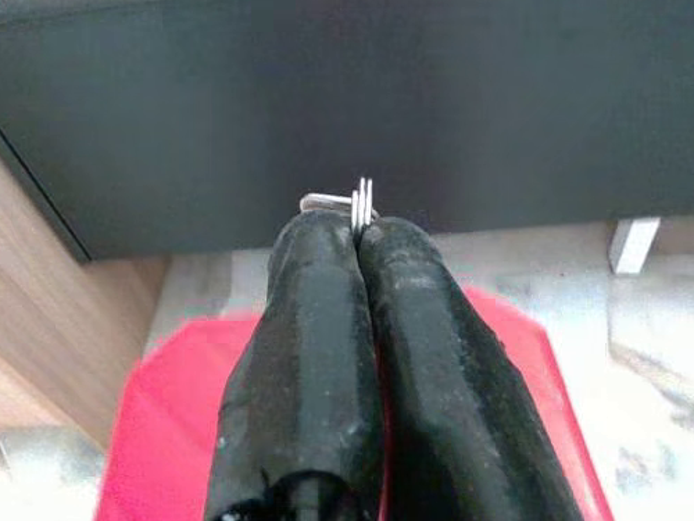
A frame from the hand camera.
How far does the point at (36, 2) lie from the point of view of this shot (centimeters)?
Approximately 46.0 centimeters
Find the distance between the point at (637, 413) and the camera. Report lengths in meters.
Approximately 0.738 meters
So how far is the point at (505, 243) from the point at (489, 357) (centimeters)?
Approximately 89.8 centimeters
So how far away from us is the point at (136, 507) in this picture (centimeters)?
Approximately 29.7 centimeters
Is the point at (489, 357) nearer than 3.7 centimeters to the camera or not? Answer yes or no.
No
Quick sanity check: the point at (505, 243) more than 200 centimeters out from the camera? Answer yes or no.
No
